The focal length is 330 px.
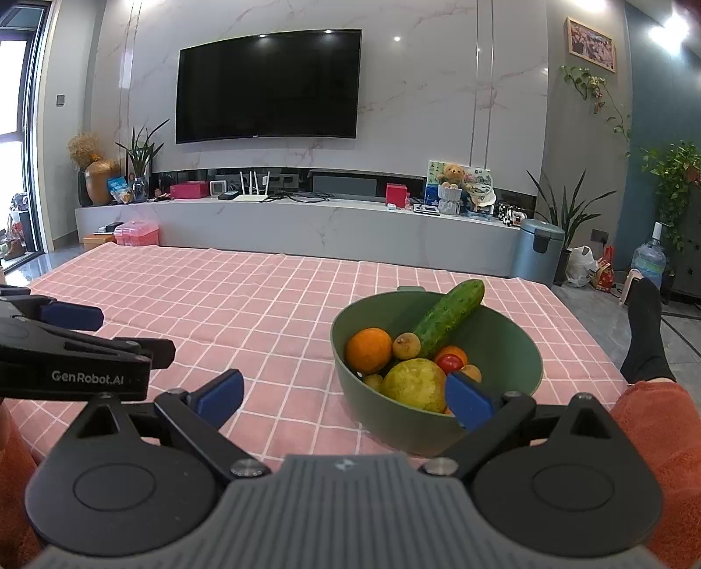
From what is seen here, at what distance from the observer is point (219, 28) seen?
153.3 centimetres

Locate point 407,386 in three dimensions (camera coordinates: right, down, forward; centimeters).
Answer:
(5.1, 7.5, 25.9)

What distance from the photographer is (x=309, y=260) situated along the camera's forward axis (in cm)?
67.0

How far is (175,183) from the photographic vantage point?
208.3 centimetres

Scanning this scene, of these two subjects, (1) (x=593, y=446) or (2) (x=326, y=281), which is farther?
(2) (x=326, y=281)

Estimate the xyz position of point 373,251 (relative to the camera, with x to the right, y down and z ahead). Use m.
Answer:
(0.157, -0.244, 1.831)

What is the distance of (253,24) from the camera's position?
1518 mm

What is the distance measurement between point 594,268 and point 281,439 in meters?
2.21

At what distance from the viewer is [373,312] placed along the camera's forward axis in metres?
0.35

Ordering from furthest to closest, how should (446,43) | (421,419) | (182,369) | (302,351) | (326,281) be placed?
(446,43) → (326,281) → (302,351) → (182,369) → (421,419)

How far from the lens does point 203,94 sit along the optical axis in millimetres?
1681

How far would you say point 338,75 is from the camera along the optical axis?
157.0cm

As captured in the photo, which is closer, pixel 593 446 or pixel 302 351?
pixel 593 446

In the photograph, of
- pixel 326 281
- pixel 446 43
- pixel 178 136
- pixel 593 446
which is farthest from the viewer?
pixel 178 136

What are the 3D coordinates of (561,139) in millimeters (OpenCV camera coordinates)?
(1399, -1005, 1610)

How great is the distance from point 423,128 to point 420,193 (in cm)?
41.5

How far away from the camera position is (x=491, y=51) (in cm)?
143.3

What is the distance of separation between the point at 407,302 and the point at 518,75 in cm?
200.8

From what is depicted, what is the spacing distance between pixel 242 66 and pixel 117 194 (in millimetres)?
1276

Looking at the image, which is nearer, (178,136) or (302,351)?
(302,351)

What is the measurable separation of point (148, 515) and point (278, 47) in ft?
7.05

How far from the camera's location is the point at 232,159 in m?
1.95

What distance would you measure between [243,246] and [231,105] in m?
0.91
